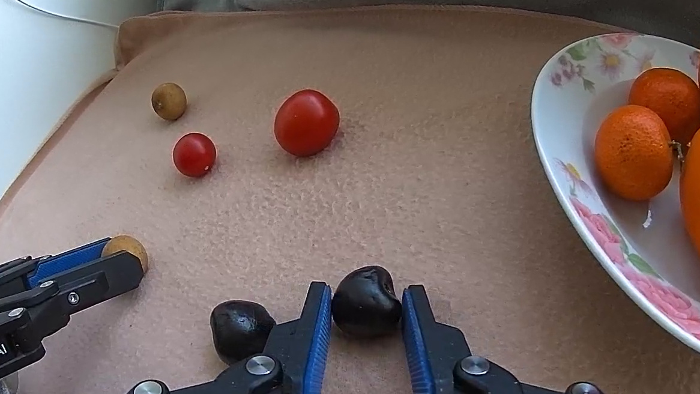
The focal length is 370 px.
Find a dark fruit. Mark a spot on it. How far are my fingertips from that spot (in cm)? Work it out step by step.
Where the fingertips would meet: pixel (364, 303), depth: about 12.9 cm
Dark fruit: pixel (367, 309), depth: about 11.2 cm
Ahead = object depth - fingertip depth = 11.2 - 12.9 = -1.7 cm
Right of the fingertips: about 0.1 cm
Down from the fingertips: about -0.3 cm
Straight-line distance = sqrt(ahead^2 + right^2 + down^2) = sqrt((-1.7)^2 + 0.1^2 + (-0.3)^2) = 1.7 cm
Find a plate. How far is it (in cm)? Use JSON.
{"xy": [641, 243], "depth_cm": 10.7}
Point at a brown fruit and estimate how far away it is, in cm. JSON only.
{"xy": [167, 97], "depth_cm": 22.9}
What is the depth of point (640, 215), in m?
0.11
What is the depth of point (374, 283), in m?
0.12
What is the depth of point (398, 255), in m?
0.14
